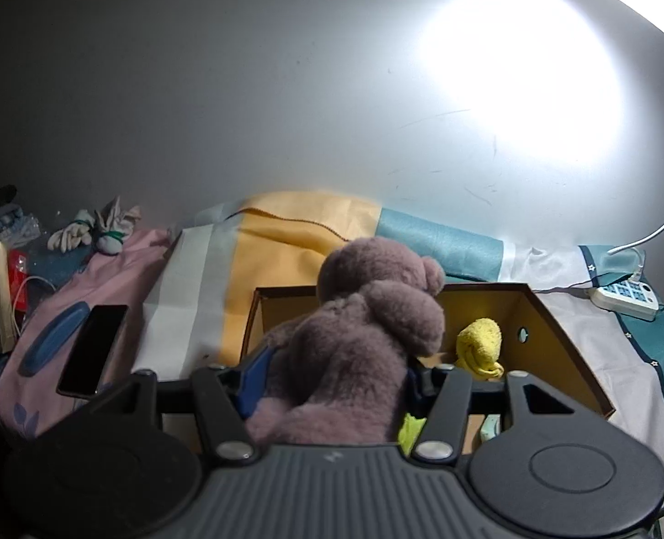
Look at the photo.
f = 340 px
<question>Can you tell how far the box at (554, 330) is from the camera? [cm] Just the number.</question>
<answer>30.8</answer>
<question>distance from the point at (520, 528) to the box at (554, 330)? [cm] Just the number.</question>
<answer>34.3</answer>
<question>Please estimate how far the point at (415, 203) lies from the point at (406, 112). [cm] Just the number.</question>
<answer>15.8</answer>
<question>Find the distance between the point at (555, 301) and the camera. [cm] Just the number.</question>
<answer>49.9</answer>
<question>So how far away from us is the point at (577, 68) in this picture? [cm] Just the number.</question>
<answer>39.7</answer>
<question>Quick one: depth of the point at (120, 260)? [cm] Just the number.</question>
<answer>56.2</answer>
<question>I need to know if the point at (520, 528) is closer than 8 centimetres to the camera.</question>
<answer>yes</answer>
